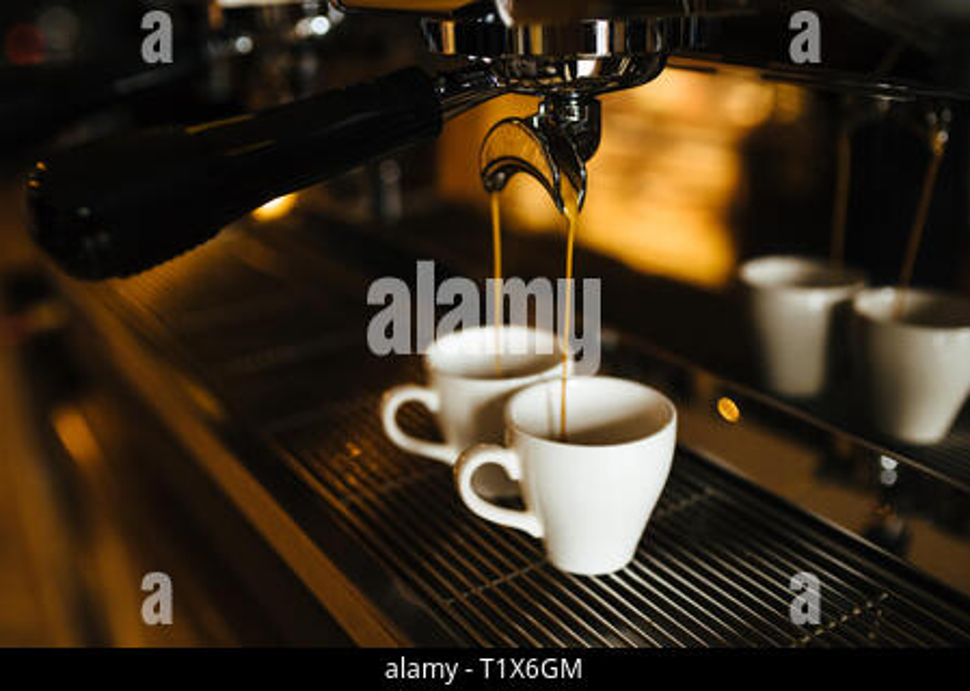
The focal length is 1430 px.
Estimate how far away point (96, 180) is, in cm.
43.9
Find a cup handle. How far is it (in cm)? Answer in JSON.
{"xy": [487, 506], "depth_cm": 56.8}
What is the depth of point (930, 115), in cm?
61.1
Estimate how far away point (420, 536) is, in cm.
60.6
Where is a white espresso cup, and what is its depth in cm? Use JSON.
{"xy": [580, 469], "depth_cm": 53.9}
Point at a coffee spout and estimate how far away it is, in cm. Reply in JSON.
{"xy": [543, 150], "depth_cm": 52.3}
